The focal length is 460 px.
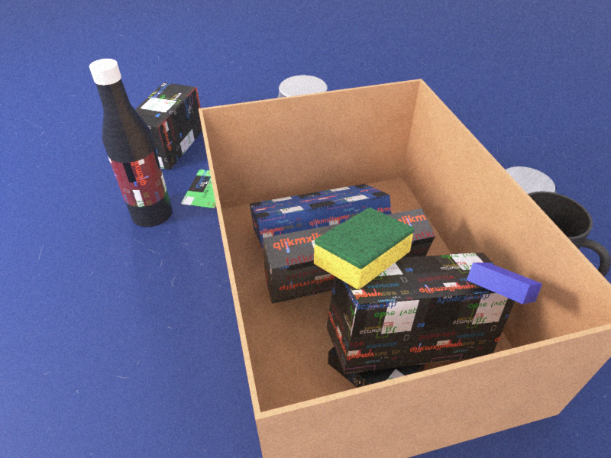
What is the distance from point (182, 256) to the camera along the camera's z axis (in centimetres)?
62.6

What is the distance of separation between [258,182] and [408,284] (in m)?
0.311

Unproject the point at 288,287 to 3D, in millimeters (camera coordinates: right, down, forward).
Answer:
(-20, 69, 542)

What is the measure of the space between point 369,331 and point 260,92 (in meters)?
0.652

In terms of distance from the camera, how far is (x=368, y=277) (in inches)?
16.80

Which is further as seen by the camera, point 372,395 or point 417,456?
point 417,456

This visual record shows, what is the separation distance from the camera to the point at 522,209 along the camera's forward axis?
0.462 meters

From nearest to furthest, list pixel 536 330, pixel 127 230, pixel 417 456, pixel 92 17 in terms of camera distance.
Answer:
pixel 417 456, pixel 536 330, pixel 127 230, pixel 92 17

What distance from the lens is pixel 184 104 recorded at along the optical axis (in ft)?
2.499

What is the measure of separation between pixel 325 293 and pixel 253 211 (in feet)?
0.467

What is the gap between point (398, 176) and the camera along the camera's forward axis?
736 mm

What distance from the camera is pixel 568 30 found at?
115.9 centimetres

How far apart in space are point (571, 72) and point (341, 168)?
656 mm

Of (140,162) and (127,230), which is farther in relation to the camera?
(127,230)

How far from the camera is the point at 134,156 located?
0.582m

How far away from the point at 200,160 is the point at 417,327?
48.9 centimetres

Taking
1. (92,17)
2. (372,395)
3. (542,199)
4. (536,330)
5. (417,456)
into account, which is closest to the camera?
(372,395)

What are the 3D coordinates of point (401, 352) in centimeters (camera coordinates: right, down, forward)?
(9.5, 12.2, 45.6)

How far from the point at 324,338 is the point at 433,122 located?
1.028 feet

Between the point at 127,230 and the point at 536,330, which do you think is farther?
the point at 127,230

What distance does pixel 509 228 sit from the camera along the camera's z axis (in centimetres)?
48.7

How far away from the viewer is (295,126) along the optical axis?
2.041 feet

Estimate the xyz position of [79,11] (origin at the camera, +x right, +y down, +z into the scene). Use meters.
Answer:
(-0.619, -0.598, 1.264)
